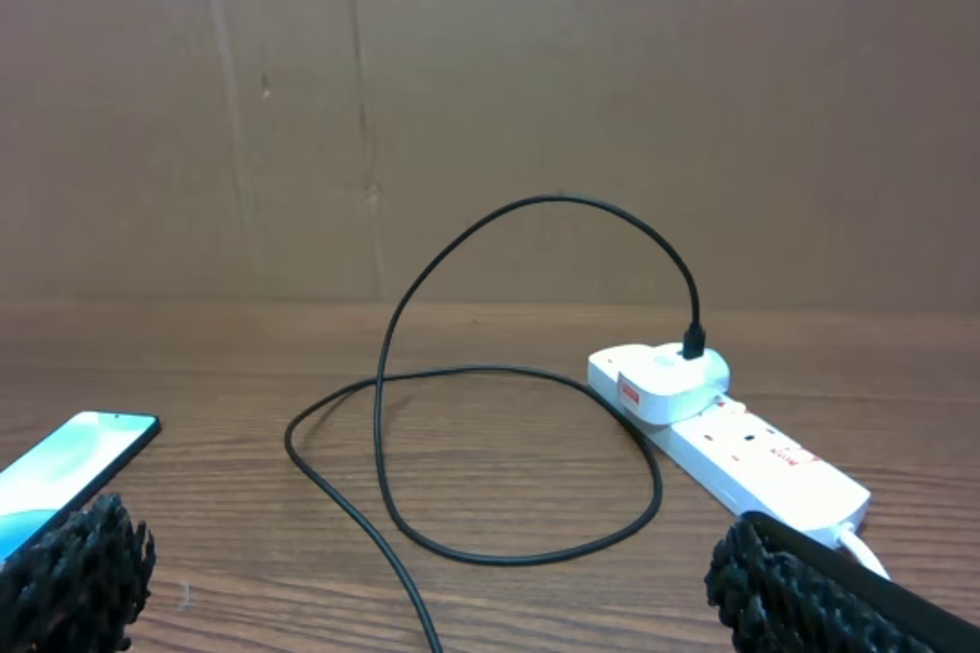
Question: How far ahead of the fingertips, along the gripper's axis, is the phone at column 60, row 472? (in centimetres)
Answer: That'd be 24.5 centimetres.

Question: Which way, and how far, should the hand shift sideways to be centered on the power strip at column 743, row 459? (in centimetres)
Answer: Just about 17.7 centimetres right.

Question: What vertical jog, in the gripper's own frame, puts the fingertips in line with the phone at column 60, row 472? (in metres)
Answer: Move 0.185 metres down.

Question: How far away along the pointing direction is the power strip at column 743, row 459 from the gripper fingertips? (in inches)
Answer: Still 8.5 inches.

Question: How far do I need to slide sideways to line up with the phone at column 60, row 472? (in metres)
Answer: I'd say 0.263 metres left.

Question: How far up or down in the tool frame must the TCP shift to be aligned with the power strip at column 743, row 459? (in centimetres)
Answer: It's 14.8 centimetres down in the gripper's frame.

